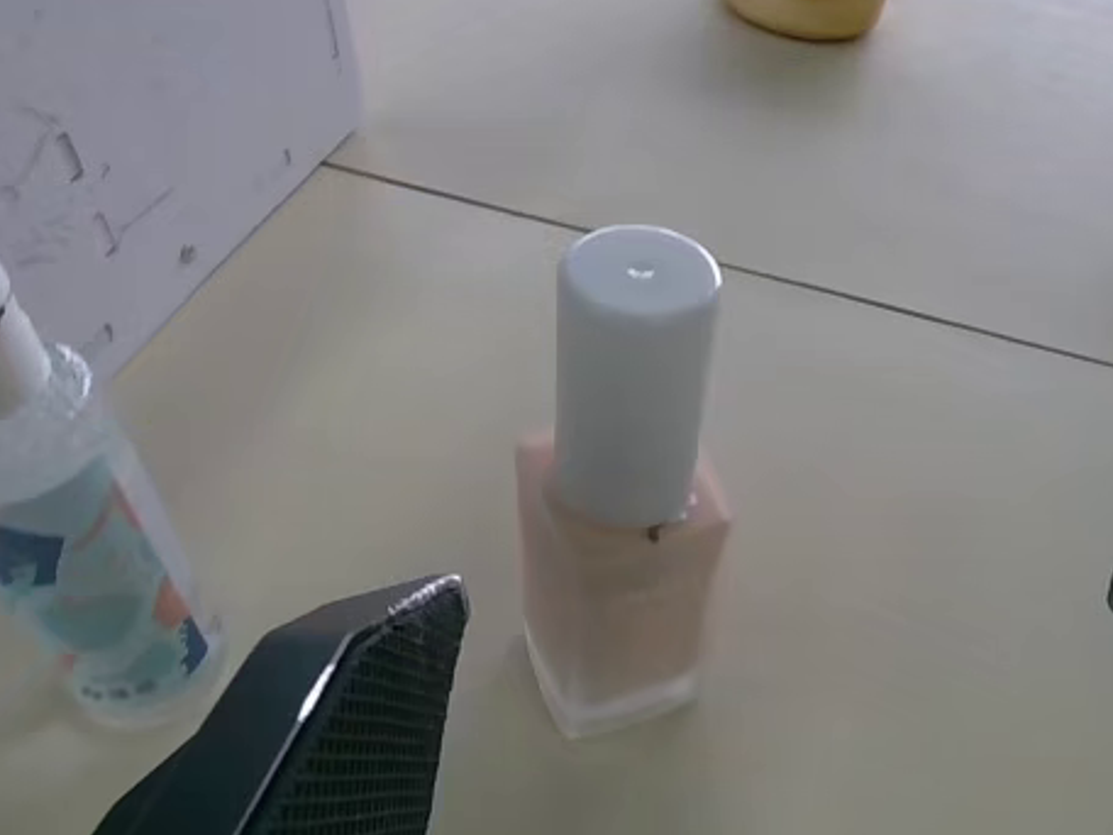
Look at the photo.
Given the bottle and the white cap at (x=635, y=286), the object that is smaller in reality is the white cap.
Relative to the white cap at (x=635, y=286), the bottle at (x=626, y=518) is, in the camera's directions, 3 mm left, 34 mm down and 25 mm forward.
